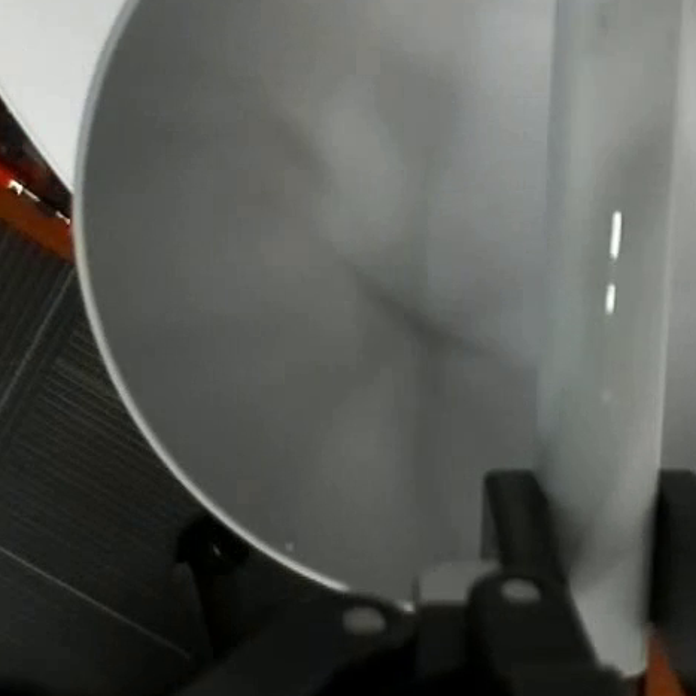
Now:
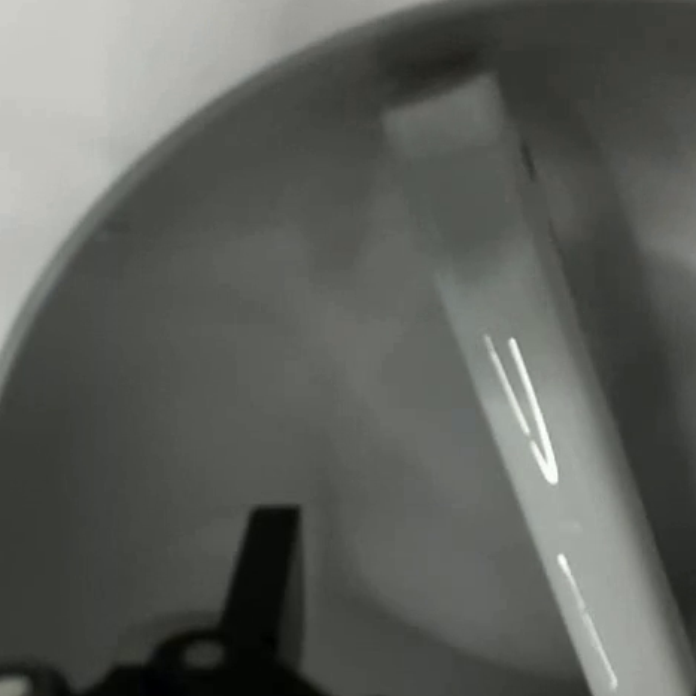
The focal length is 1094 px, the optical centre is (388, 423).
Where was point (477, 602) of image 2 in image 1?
[393, 246]
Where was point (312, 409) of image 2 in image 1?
[329, 55]
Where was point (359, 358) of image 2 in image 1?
[373, 30]
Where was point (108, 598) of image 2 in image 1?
[173, 124]
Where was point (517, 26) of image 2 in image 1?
out of view
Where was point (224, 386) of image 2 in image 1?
[285, 7]
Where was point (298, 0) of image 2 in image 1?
out of view
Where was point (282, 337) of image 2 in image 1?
out of view
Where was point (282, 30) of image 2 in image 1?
out of view
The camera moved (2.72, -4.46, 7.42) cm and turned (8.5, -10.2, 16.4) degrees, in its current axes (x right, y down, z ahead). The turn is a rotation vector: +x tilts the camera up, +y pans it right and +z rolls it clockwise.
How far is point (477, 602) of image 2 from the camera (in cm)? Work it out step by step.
Match in image 1: (393, 246)
Lens distortion: small
Without the rotation = (393, 246) rotated by (-8.5, 10.2, -16.4) degrees = (559, 385)
Shift in y = 385 - 602 = -217 px
Pixels from centre = 385 - 423 = -38 px
Depth = (focal length * move down - pixels from centre * move ahead) / shift = (1094 * (-4.46) - (-38) * 7.42) / (-217) = (-4879.24 - (-281.96)) / (-217) = -4597.28 / (-217) = 21.2 cm
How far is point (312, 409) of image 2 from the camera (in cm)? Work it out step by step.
Match in image 1: (329, 55)
Lens distortion: small
Without the rotation = (329, 55) rotated by (-8.5, 10.2, -16.4) degrees = (445, 230)
Shift in y = 230 - 409 = -179 px
Pixels from centre = 230 - 423 = -193 px
Depth = (focal length * move down - pixels from centre * move ahead) / shift = (1094 * (-4.46) - (-193) * 7.42) / (-179) = (-4879.24 - (-1432.06)) / (-179) = -3447.18 / (-179) = 19.3 cm
